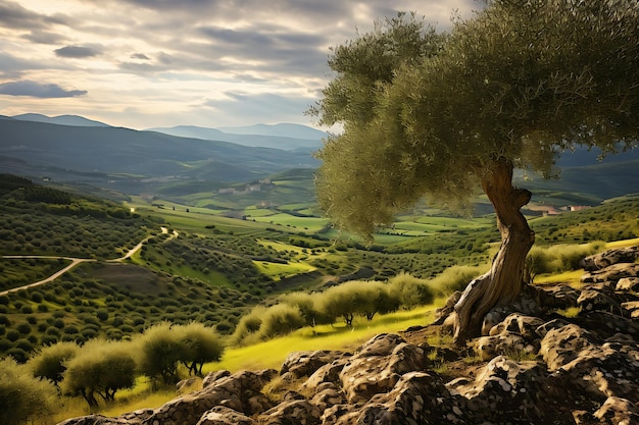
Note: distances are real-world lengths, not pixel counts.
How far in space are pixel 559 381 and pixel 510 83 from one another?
9.09 metres

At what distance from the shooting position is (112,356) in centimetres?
2558

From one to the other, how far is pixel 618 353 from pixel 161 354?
24711 mm

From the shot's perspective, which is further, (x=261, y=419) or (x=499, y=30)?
(x=499, y=30)

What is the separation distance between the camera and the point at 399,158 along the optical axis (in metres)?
15.4

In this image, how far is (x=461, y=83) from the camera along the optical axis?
14242 millimetres

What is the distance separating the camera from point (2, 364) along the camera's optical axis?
22703 mm

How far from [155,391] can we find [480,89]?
2502 cm

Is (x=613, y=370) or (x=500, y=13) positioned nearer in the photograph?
(x=613, y=370)

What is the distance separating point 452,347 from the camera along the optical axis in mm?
15336

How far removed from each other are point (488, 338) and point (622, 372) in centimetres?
419

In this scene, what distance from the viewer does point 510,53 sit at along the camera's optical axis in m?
13.7

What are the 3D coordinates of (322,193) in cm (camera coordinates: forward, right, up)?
(2002, 12, 94)

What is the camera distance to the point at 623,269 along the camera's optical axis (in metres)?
24.0

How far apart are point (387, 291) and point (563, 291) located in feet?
65.1

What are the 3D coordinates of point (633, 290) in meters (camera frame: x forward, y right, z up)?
(20.14, 15.27, -3.82)

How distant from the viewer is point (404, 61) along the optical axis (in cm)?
1778

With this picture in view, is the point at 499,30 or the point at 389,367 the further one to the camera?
the point at 499,30

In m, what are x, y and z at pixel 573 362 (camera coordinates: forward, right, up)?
(10.71, 6.56, -3.88)

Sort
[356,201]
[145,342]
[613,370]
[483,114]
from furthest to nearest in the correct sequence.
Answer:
[145,342] > [356,201] > [483,114] > [613,370]

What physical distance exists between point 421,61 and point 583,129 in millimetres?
6915

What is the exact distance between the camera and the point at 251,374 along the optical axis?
1439 centimetres

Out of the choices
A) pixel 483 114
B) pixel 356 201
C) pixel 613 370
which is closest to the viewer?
pixel 613 370
